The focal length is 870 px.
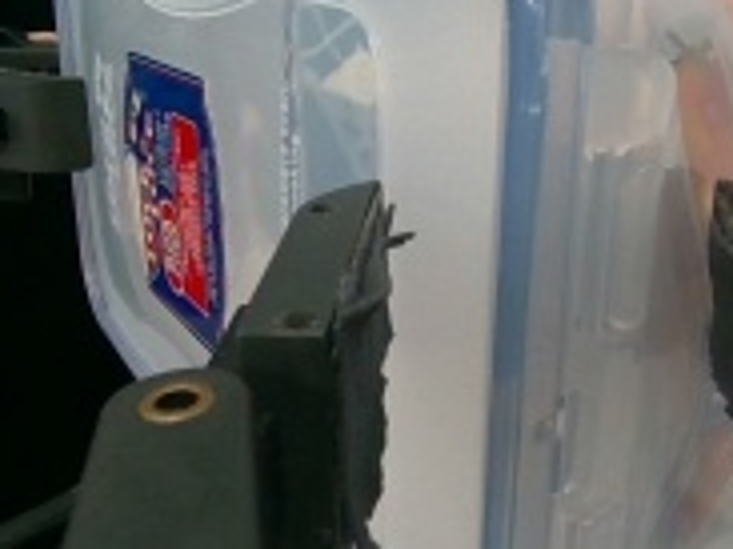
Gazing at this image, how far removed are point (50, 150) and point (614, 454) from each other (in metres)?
0.210

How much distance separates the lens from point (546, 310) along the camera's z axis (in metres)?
0.086

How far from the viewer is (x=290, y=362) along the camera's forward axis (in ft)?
0.228

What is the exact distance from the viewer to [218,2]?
16.8 cm

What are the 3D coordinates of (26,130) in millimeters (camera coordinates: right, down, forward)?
(-95, -42, 258)

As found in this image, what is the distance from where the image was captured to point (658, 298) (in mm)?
93

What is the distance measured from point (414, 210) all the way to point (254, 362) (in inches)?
1.49

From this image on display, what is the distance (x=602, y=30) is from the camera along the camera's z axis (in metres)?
0.078

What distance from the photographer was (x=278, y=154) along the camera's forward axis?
15.6cm

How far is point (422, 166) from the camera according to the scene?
0.326 ft

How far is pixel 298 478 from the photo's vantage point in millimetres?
71

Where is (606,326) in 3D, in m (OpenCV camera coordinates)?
(0.025, 0.005, 0.089)

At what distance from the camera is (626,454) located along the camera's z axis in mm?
96

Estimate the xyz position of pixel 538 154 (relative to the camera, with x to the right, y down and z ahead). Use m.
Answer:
(0.016, -0.011, 0.081)
